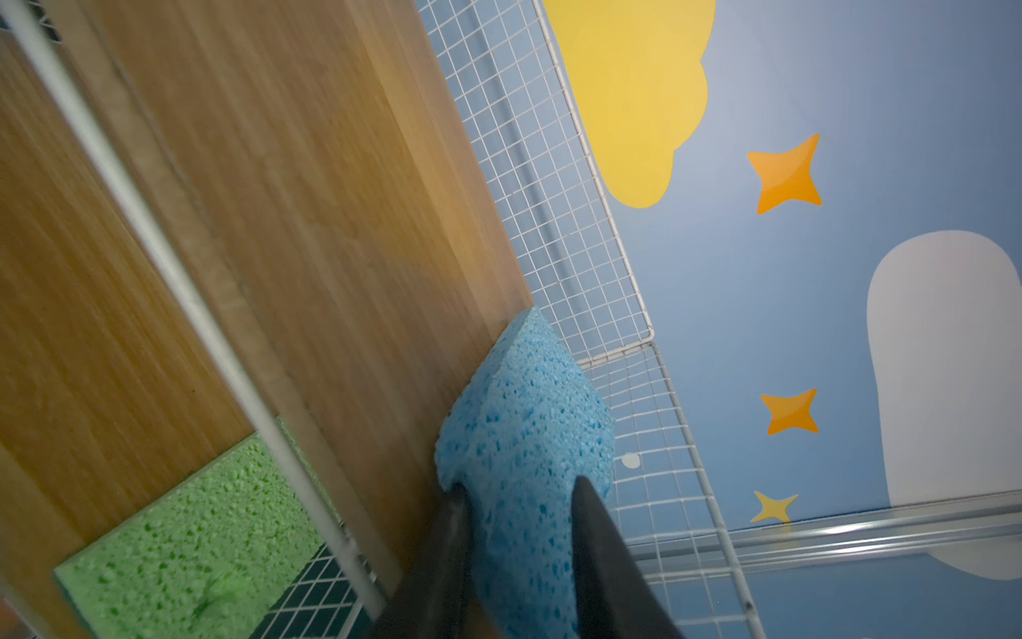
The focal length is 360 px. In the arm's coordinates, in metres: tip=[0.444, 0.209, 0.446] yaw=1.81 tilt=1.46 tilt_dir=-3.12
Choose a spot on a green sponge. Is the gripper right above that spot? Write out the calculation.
Green sponge: pixel (189, 571)
Going straight down, the gripper lands at: (509, 496)
Gap right in the picture ~ 0.013 m, after correcting for the viewing angle (in raw pixels, the point is left of the landing spot)
Gap up in the picture ~ 0.005 m, after correcting for the viewing angle (in raw pixels, the point is below the landing spot)
Picture right, in the arm's axes = (cos(yaw), sin(yaw)) = (cos(1.81), sin(1.81)) = (-0.237, 0.972)
Picture up, in the arm's axes = (-sin(yaw), cos(yaw)) = (-0.972, -0.237)
Move = gap right * picture right + gap up * picture up = 0.013 * (-0.237, 0.972) + 0.005 * (-0.972, -0.237) = (-0.008, 0.011) m
Goal = tip + move = (0.444, 0.209) + (-0.008, 0.011) = (0.436, 0.220) m
Length of the move = sqrt((-0.008)**2 + 0.011**2) = 0.014 m
Lined up (within 0.02 m)? 0.014 < 0.02, so yes
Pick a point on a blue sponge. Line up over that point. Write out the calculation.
Blue sponge: pixel (527, 433)
Going straight down, the gripper lands at: (509, 496)
Gap right in the picture ~ -0.003 m
Gap up in the picture ~ 0.013 m
Picture right, in the arm's axes = (cos(yaw), sin(yaw)) = (cos(1.81), sin(1.81)) = (-0.237, 0.972)
Picture up, in the arm's axes = (-sin(yaw), cos(yaw)) = (-0.972, -0.237)
Move = gap right * picture right + gap up * picture up = -0.003 * (-0.237, 0.972) + 0.013 * (-0.972, -0.237) = (-0.012, -0.006) m
Goal = tip + move = (0.444, 0.209) + (-0.012, -0.006) = (0.432, 0.203) m
Length of the move = sqrt((-0.012)**2 + (-0.006)**2) = 0.013 m
Already lined up (within 0.02 m)? 0.013 < 0.02, so yes
